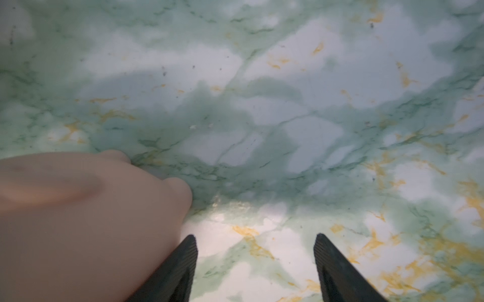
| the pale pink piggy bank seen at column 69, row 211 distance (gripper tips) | 79 millimetres. |
